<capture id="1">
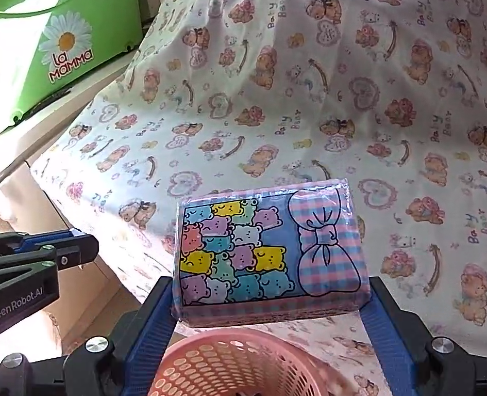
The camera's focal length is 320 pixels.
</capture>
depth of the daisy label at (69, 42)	459 millimetres
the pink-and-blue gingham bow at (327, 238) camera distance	111 millimetres
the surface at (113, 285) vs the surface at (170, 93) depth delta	289 millimetres
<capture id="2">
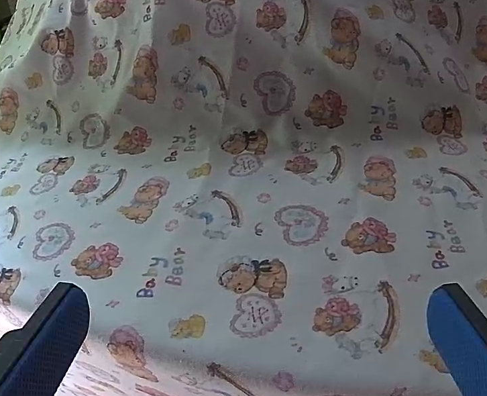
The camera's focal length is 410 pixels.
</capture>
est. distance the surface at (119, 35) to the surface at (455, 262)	320 millimetres
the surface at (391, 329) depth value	190 millimetres
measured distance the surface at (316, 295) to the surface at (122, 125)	232 millimetres
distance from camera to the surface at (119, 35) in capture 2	334 millimetres
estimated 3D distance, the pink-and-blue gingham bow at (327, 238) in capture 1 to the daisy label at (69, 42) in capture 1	574 millimetres
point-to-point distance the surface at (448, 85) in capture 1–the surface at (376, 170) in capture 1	126 millimetres
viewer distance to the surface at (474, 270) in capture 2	208 millimetres
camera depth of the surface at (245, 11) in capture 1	318 millimetres
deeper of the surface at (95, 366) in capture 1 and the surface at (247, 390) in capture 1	The surface at (247, 390) in capture 1
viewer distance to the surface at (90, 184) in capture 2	310 millimetres
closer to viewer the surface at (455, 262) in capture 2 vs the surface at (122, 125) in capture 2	The surface at (455, 262) in capture 2
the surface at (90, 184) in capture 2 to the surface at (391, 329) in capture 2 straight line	241 millimetres
